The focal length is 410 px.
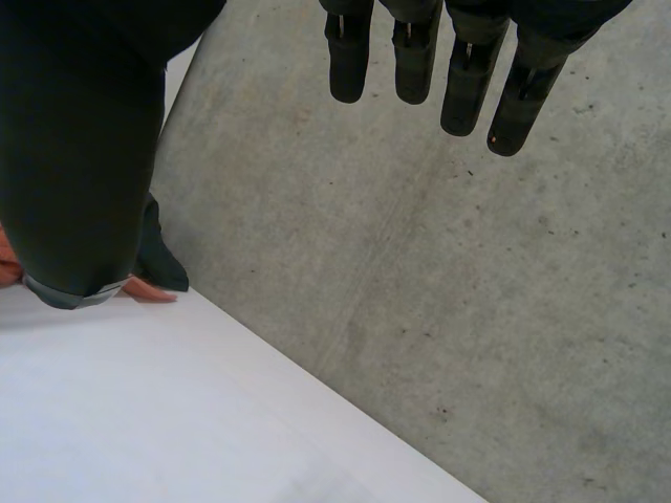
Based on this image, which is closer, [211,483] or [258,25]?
[211,483]

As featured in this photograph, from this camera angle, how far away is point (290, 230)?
0.771 meters

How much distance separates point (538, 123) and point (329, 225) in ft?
1.203

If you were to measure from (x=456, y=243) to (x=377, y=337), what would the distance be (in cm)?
20.1

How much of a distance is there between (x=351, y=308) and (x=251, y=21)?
62.1 cm

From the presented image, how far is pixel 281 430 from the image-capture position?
52.4 centimetres

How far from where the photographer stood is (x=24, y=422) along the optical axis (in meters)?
0.357

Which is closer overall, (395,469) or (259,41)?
(395,469)

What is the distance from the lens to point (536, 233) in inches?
23.63

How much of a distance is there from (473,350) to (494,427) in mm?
113

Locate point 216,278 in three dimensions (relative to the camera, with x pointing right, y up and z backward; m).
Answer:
(-0.233, -0.061, -0.835)

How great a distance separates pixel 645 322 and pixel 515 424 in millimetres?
223

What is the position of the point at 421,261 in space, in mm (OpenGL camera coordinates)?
(145, -21, -667)

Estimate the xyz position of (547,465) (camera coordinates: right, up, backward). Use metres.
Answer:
(0.303, -0.305, -0.573)

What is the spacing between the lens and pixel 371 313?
696 mm

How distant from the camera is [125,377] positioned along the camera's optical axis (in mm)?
477

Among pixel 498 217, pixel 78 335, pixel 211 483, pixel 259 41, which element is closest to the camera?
pixel 211 483

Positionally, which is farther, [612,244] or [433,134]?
[433,134]

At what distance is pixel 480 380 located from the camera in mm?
617

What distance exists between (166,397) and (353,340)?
32.4 cm

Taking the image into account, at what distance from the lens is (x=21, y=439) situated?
340 mm

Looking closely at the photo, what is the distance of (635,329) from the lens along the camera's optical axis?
0.543 meters

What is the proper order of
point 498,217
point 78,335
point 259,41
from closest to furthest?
point 78,335, point 498,217, point 259,41
